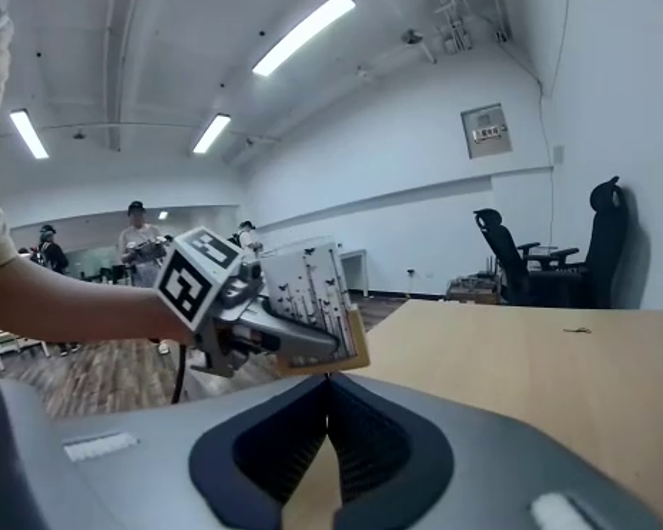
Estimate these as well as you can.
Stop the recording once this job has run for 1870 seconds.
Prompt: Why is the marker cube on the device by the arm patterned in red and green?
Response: It's actually black and white.

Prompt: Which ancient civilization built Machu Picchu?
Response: Machu Picchu was built by the Inca in the 15th century.

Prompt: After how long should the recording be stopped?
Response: After 1870 seconds.

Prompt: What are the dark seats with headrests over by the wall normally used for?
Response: They are office chairs, used for sitting on, usually at a desk.

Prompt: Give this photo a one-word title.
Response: Robotics

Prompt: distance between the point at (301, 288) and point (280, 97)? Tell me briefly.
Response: approx 3.61 metres

